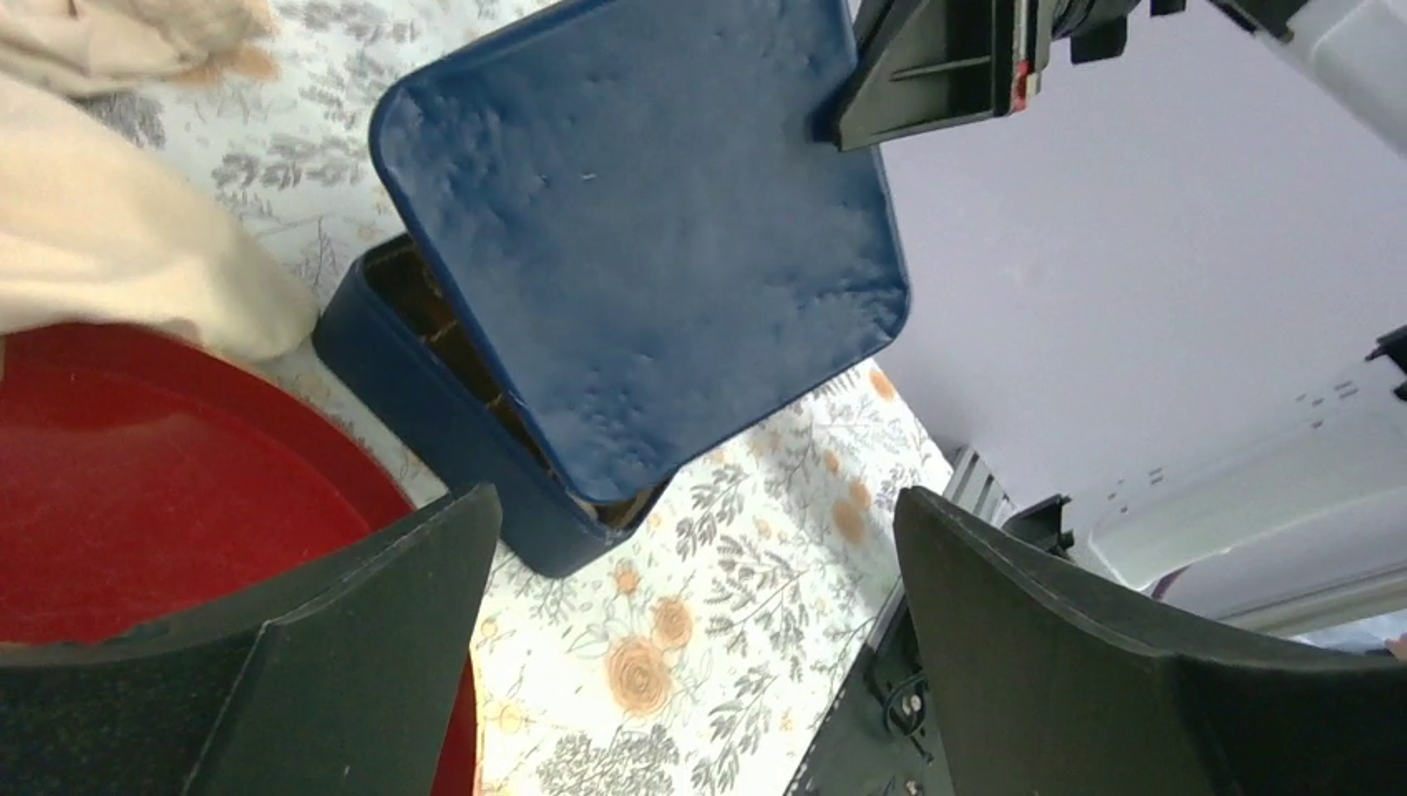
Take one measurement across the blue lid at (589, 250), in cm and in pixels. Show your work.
Actual span ~ 15.8 cm
Edges: (460, 317), (817, 134)
Span in pixels = sqrt((817 - 460)**2 + (317 - 134)**2) = 401 px
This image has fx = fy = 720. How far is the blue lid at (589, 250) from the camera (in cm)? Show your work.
Depth = focal length * actual span / span in pixels = 720 * 15.8 / 401 = 28.4 cm
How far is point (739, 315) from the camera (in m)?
0.305
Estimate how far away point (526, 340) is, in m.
0.273
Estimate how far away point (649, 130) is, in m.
0.264
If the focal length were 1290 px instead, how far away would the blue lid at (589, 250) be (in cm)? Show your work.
Depth = focal length * actual span / span in pixels = 1290 * 15.8 / 401 = 50.8 cm
